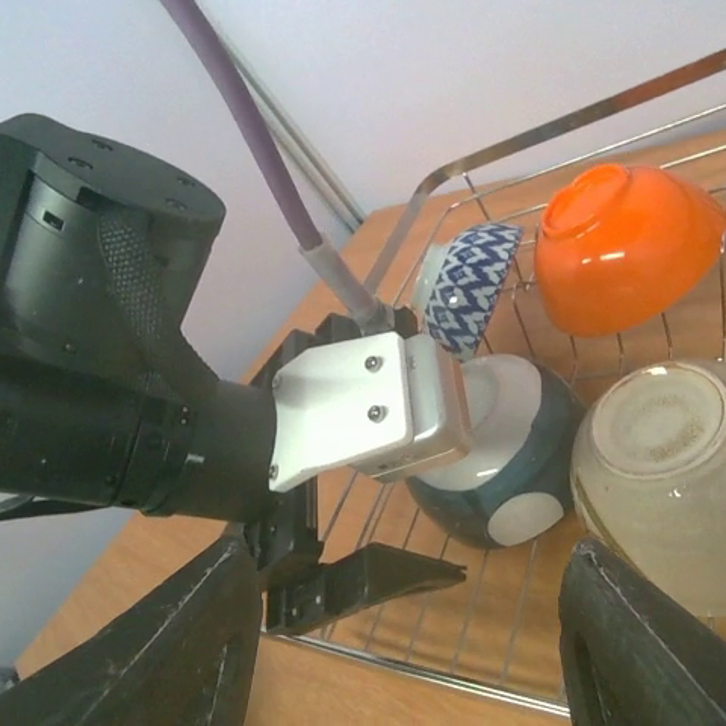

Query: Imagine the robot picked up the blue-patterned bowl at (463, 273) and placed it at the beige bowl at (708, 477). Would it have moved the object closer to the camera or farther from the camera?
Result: closer
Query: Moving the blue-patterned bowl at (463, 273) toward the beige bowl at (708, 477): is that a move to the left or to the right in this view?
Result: right
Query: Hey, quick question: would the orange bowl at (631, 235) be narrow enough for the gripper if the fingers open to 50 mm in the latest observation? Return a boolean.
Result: false
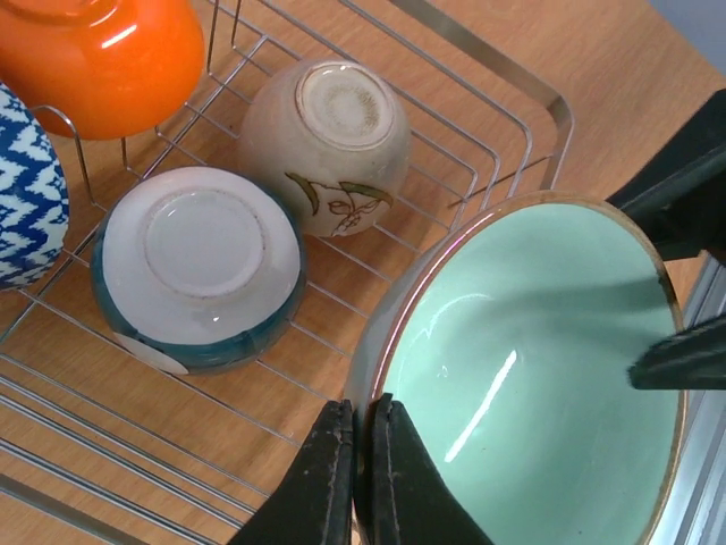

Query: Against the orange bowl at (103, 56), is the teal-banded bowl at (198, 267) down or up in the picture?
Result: down
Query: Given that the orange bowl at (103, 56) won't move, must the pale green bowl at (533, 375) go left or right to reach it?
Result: left
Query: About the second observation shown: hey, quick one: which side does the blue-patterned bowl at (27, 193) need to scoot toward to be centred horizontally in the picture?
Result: right
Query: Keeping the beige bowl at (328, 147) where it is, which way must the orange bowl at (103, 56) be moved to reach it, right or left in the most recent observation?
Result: right
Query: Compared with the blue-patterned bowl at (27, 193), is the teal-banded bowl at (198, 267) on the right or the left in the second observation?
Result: right
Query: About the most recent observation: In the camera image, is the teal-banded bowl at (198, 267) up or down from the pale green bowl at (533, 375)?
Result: up
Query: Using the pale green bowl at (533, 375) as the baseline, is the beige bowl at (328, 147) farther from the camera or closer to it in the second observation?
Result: farther
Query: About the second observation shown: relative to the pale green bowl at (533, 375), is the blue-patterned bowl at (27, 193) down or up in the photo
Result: up
